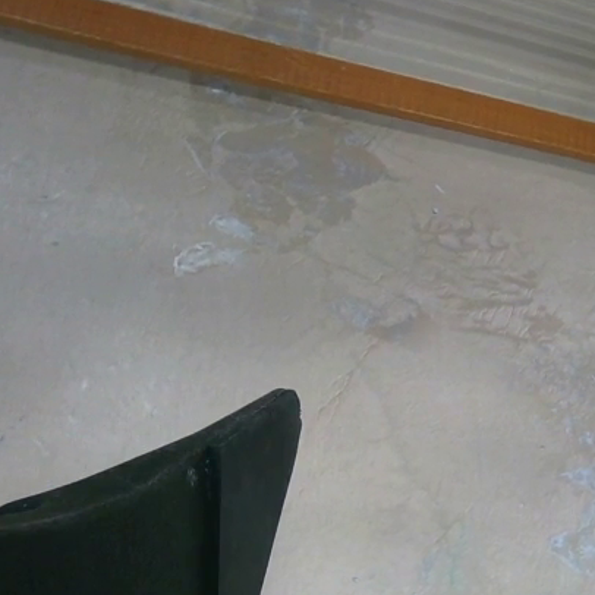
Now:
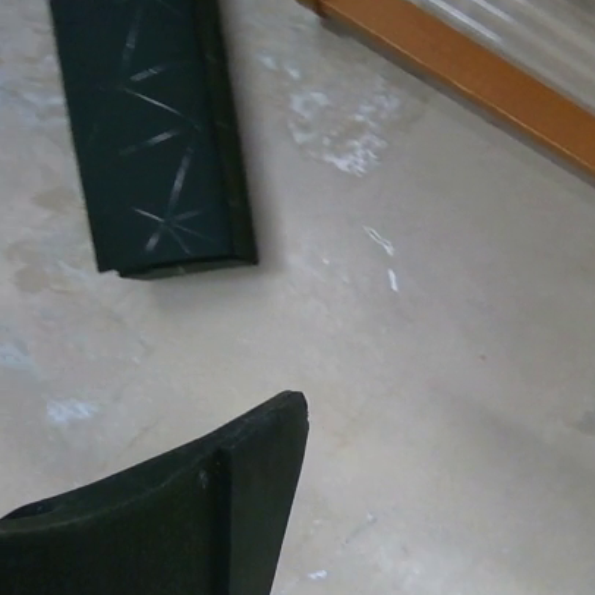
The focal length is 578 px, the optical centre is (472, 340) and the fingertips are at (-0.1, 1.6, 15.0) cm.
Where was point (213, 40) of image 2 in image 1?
out of view
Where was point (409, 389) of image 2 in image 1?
out of view
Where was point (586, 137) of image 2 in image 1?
[49, 4]
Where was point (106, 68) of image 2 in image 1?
out of view
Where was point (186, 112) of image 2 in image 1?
out of view
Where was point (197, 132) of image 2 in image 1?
out of view
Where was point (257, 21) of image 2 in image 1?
out of view
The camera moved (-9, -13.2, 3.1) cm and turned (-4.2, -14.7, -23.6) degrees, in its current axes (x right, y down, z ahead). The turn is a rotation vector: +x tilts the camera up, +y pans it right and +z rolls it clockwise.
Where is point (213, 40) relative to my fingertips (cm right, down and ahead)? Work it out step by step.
In image 1: out of view, so can't triangulate
Depth by eye ≈ 24.1 cm
Right of the camera ≈ -11.0 cm
Down from the camera ≈ -12.7 cm
From the fingertips = (right, down, depth) - fingertips = (-11.0, -12.7, 24.1) - (-0.1, 1.6, 15.0) = (-10.9, -14.3, 9.1) cm
Between the fingers? no
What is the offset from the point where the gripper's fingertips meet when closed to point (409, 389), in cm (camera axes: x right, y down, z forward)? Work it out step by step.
In image 1: out of view, so can't triangulate
Depth by eye ≈ 26.4 cm
Right of the camera = (x - centre x) · depth / focal length = (409 - 472) · 26.4 / 578 = -2.9 cm
Down from the camera = (y - centre y) · depth / focal length = (389 - 340) · 26.4 / 578 = 2.2 cm
From the fingertips = (right, down, depth) - fingertips = (-2.9, 2.2, 26.4) - (-0.1, 1.6, 15.0) = (-2.8, 0.6, 11.4) cm
Between the fingers? no
